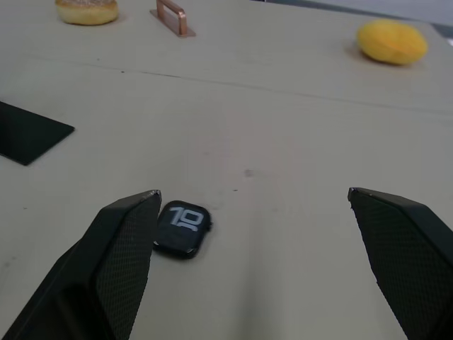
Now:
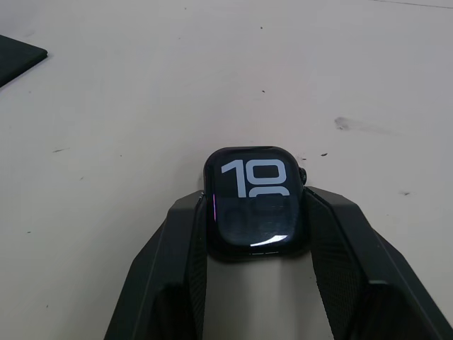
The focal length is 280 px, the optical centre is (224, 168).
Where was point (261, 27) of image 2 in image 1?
[209, 111]
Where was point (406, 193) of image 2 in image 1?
[276, 210]
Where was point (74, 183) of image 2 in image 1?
[97, 206]
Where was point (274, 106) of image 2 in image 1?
[211, 163]
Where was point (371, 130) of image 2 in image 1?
[264, 177]
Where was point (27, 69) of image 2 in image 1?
[62, 139]
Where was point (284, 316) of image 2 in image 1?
[205, 267]
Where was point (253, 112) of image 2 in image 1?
[198, 167]
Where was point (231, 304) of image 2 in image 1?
[179, 262]
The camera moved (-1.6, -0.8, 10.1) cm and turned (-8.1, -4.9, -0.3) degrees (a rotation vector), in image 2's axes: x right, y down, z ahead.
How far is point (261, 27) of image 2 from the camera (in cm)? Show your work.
In image 1: (209, 111)
Lens distortion: small
Without the rotation = (209, 111) rotated by (8.1, 4.9, 0.3) degrees = (233, 68)
Parallax in y = 68 − 27 = 41 px
Pixels from centre = 68 − 168 = -100 px
Depth = (focal length × move down − pixels from centre × move ahead) / parallax = (280 × (-0.8) − (-100) × 10.1) / 41 = (-224 − (-1010)) / 41 = 786 / 41 = 19.2 cm
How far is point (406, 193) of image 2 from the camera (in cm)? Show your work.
In image 1: (276, 210)
Lens distortion: small
Without the rotation = (276, 210) rotated by (8.1, 4.9, 0.3) degrees = (300, 171)
Parallax in x = 300 − 406 = -106 px
Pixels from centre = 300 − 224 = 76 px
Depth = (focal length × move right − pixels from centre × move ahead) / parallax = (280 × (-1.6) − 76 × 10.1) / (-106) = (-448 − 767.6) / (-106) = -1215.6 / (-106) = 11.5 cm
